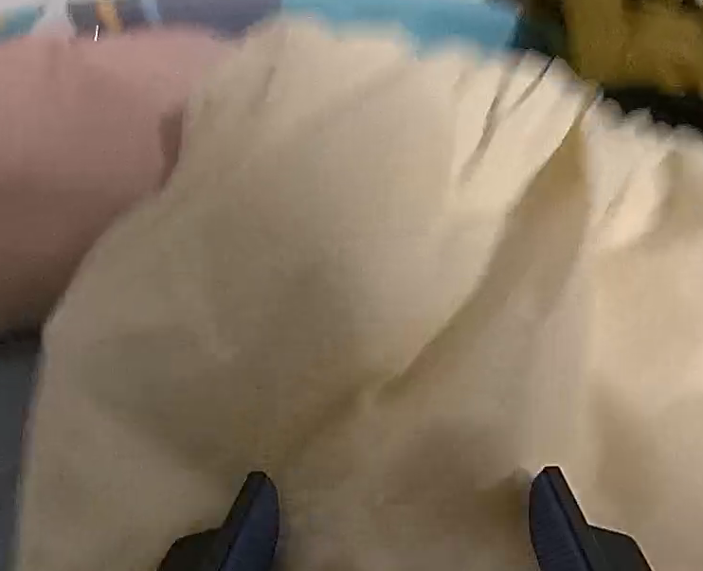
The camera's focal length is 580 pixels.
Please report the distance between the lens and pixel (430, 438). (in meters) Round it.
Around 0.12 meters.
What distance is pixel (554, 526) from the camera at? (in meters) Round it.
Around 0.09 meters.
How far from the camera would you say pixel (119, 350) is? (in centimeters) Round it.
Pixel (119, 350) sits about 12 centimeters away.
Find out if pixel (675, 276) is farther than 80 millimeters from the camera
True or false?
true
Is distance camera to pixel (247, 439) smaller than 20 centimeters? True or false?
true
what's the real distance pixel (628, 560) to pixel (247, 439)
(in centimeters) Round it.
They're about 8 centimeters apart.
